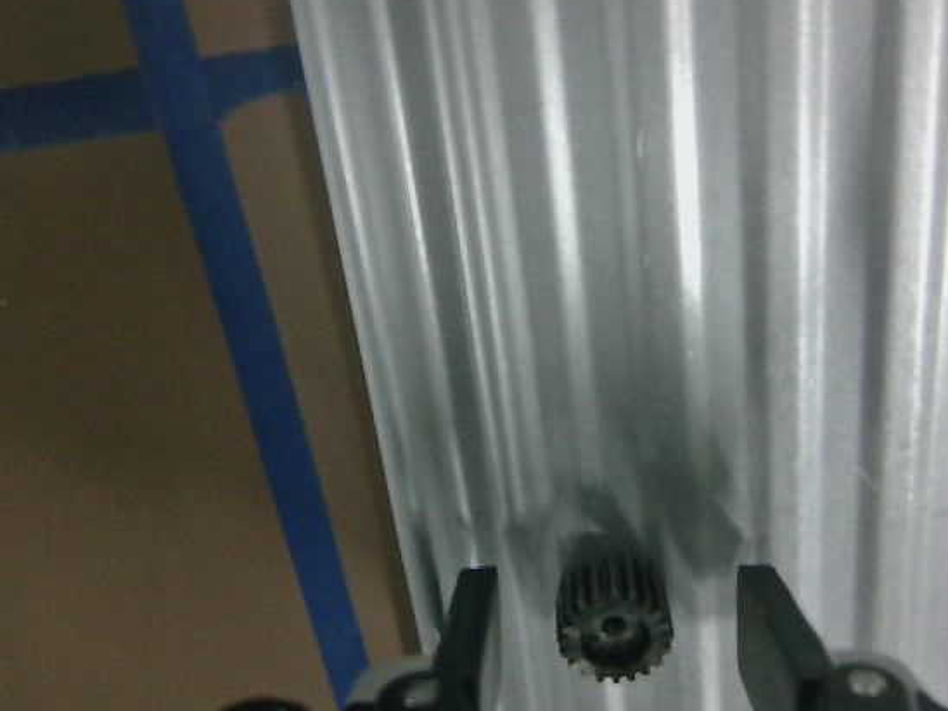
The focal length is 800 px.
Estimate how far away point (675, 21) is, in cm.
12.3
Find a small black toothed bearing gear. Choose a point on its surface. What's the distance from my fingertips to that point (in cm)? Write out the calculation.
Where the fingertips would meet: pixel (616, 613), depth ≈ 16.0 cm
Small black toothed bearing gear: pixel (613, 604), depth ≈ 14.8 cm
Ahead = object depth − fingertip depth = 14.8 − 16.0 = -1.2 cm
Right of the fingertips ≈ -0.1 cm
Down from the fingertips ≈ -0.6 cm
Total distance = √(ahead² + right² + down²) = √((-1.2)² + (-0.1)² + (-0.6)²) = 1.3 cm
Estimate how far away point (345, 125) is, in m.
0.127
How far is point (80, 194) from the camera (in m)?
0.137
